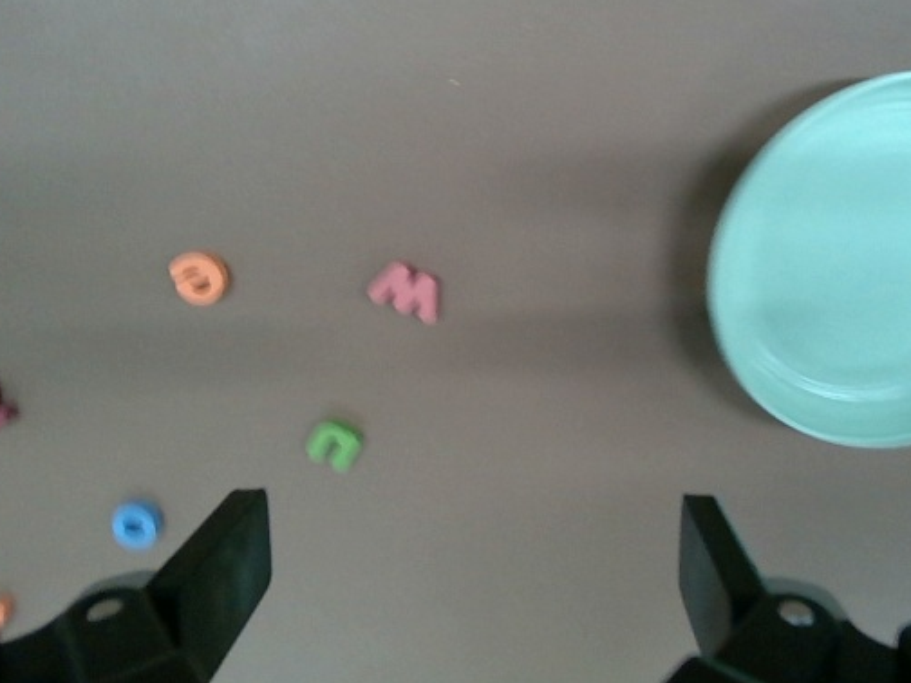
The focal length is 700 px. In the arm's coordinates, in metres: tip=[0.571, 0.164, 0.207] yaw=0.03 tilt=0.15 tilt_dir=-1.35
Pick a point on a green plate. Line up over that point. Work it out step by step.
Green plate: at (902, 270)
Spot straight below the gripper: (490, 265)
Gap right in the image ≈ 0.221 m
Gap up in the image ≈ -0.007 m
Image right, in the arm's axes = (cos(yaw), sin(yaw)) = (cos(0.03), sin(0.03)) = (1.000, 0.030)
Image up, in the arm's axes = (-sin(yaw), cos(yaw)) = (-0.030, 1.000)
Move = gap right × image right + gap up × image up = 0.221 × (1.000, 0.030) + (-0.007) × (-0.030, 1.000) = (0.221, 0.000) m
New position = tip + move = (0.571, 0.164) + (0.221, 0.000) = (0.792, 0.164) m
Length of the move = √(0.221² + 0.000²) = 0.221 m
Lined up before moving (within 0.02 m)? 0.221 ≥ 0.02, so no
